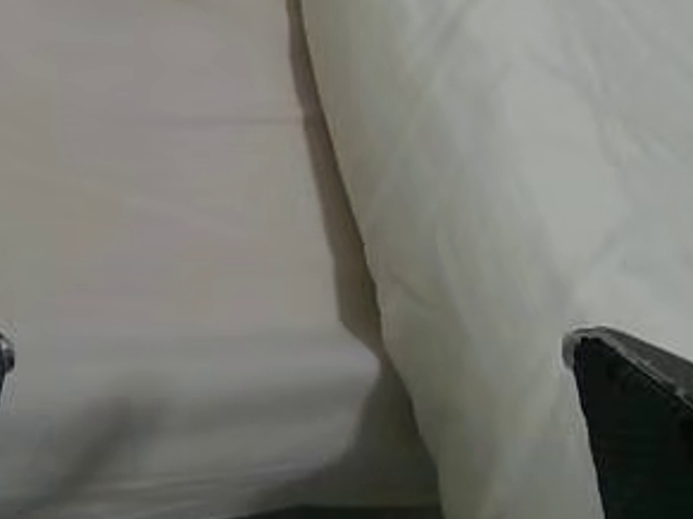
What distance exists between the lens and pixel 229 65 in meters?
0.27

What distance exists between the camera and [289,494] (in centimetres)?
29.5

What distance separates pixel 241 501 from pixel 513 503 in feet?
0.29

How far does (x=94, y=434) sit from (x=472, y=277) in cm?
10.1

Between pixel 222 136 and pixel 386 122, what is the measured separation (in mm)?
45

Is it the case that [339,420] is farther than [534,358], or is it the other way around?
[339,420]

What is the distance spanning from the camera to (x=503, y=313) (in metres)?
0.24

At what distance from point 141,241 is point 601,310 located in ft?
0.36

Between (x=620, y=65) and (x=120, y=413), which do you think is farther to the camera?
(x=620, y=65)

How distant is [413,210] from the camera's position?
0.25 metres

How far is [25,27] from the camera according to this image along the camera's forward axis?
0.24m

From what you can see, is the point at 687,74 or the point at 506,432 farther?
the point at 687,74

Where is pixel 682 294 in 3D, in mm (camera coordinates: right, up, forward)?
(79, -8, 243)

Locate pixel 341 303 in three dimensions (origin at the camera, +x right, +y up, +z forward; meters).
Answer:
(-0.002, -0.012, 0.262)

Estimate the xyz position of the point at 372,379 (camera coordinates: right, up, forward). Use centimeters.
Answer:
(0.6, -3.2, 26.4)

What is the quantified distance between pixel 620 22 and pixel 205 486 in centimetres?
17.9

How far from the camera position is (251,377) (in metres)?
0.25

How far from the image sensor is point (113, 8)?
0.841 feet

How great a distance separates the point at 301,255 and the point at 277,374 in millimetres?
33

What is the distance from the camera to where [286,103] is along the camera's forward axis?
27.4 centimetres

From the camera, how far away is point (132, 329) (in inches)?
9.23
